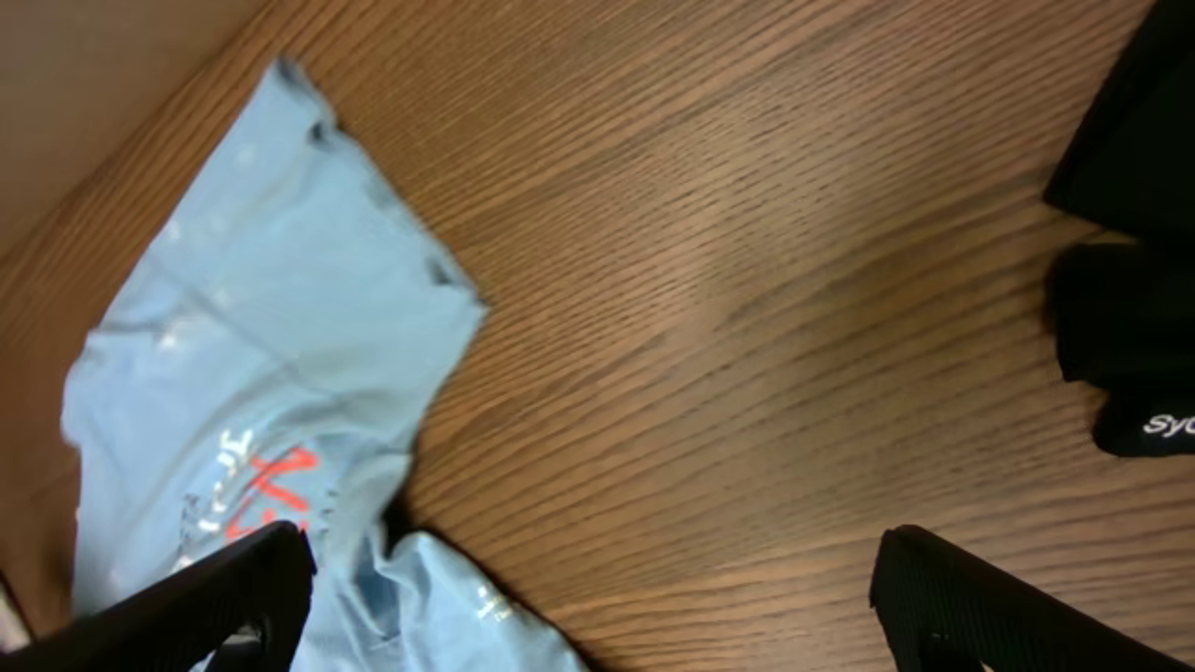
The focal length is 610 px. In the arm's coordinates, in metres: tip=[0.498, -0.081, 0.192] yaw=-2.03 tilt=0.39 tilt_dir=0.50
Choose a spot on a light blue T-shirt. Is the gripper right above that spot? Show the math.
Light blue T-shirt: at (281, 338)
Going straight down, the gripper lands at: (732, 326)
Gap right in the picture ≈ -0.274 m
Gap up in the picture ≈ -0.026 m
Picture right, in the arm's axes = (cos(yaw), sin(yaw)) = (cos(-2.03), sin(-2.03)) = (-0.443, -0.896)
Picture up, in the arm's axes = (-sin(yaw), cos(yaw)) = (0.896, -0.443)
Move = gap right * picture right + gap up * picture up = -0.274 * (-0.443, -0.896) + (-0.026) * (0.896, -0.443) = (0.098, 0.257) m
Target = tip + move = (0.498, -0.081) + (0.098, 0.257) = (0.596, 0.176) m
Length of the move = sqrt(0.098^2 + 0.257^2) = 0.275 m
Lined up (within 0.02 m)? 0.275 >= 0.02, so no
